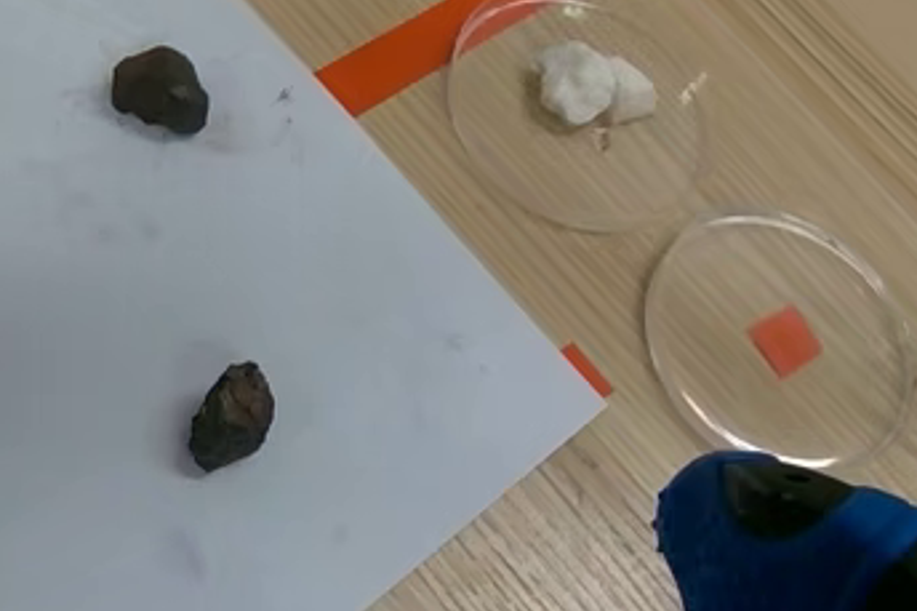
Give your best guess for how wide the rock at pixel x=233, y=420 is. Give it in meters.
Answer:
roughly 0.018 m
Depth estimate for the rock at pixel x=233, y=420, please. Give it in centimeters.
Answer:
roughly 26.6 cm
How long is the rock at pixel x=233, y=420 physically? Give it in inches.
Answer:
roughly 1.2 in
